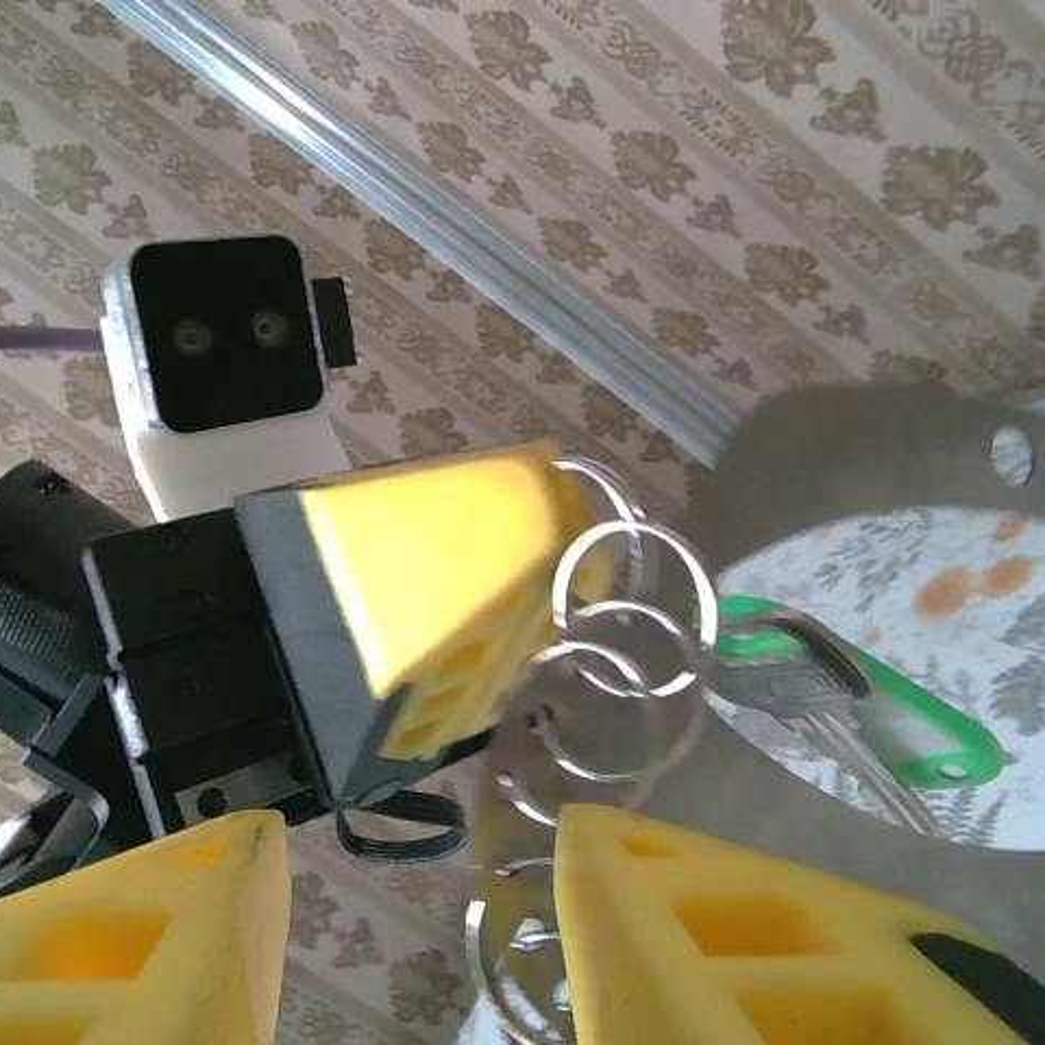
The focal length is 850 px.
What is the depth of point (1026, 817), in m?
0.402
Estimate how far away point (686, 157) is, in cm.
61.4
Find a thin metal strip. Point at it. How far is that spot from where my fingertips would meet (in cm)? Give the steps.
Where the fingertips would meet: pixel (422, 845), depth ≈ 9.3 cm
Thin metal strip: pixel (388, 183), depth ≈ 81.3 cm
Ahead = object depth − fingertip depth = 81.3 − 9.3 = 72.0 cm
Right of the fingertips ≈ -2.3 cm
Down from the fingertips ≈ -35.9 cm
Distance = √(ahead² + right² + down²) = √(72.0² + (-2.3)² + (-35.9)²) = 80.5 cm
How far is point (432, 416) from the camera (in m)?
0.826
